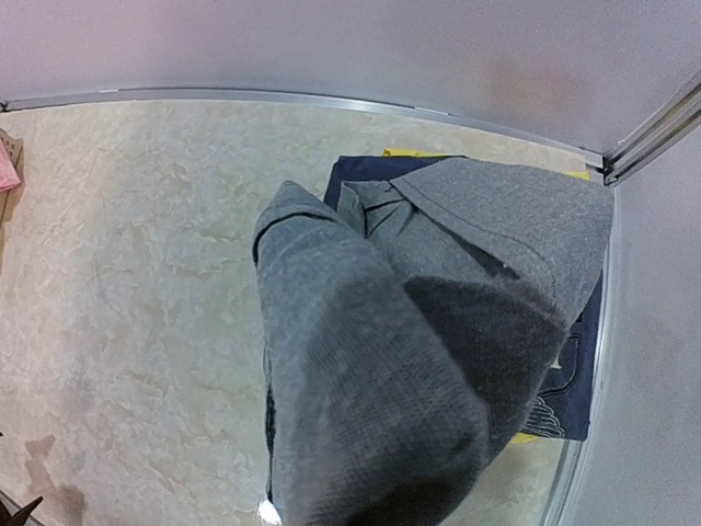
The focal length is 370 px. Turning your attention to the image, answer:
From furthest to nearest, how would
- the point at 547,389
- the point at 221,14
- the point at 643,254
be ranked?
the point at 643,254 > the point at 221,14 > the point at 547,389

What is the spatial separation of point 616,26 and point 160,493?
69.6cm

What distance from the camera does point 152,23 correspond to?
1.110ft

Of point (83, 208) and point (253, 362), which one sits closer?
point (253, 362)

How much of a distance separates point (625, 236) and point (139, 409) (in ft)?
2.16

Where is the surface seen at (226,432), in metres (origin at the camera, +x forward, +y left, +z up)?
(0.373, 0.141, -0.190)

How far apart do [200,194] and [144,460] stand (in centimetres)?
34.3

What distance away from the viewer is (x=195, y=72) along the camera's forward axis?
1.423 ft

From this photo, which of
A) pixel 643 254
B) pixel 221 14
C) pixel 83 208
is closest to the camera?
pixel 221 14

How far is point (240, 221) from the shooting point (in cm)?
41.8

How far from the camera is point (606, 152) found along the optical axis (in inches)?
16.31

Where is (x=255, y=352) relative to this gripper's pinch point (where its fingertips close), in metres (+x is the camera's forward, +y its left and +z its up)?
(0.295, 0.106, -0.045)

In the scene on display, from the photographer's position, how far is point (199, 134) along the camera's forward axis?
44.7 cm

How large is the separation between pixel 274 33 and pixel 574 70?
31.8cm

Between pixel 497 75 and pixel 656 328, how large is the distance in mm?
328

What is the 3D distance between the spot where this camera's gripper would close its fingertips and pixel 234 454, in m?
0.34

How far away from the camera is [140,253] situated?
1.380 ft

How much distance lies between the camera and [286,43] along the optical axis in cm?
36.5

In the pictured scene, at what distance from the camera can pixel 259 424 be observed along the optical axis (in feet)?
1.22

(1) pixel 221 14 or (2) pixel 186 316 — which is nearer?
(1) pixel 221 14

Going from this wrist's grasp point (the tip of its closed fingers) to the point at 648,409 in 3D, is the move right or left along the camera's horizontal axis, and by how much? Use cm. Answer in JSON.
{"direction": "right", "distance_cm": 31.6}

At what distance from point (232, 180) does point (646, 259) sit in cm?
51.2

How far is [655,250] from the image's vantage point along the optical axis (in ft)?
1.11

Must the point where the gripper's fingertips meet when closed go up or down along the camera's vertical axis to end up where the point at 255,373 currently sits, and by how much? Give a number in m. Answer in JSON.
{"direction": "down", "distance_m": 0.068}

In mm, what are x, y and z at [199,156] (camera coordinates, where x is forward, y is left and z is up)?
(440, 195, 135)

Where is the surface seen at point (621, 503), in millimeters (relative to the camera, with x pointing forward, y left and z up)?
(273, -294, -263)

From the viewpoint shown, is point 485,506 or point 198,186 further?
point 198,186
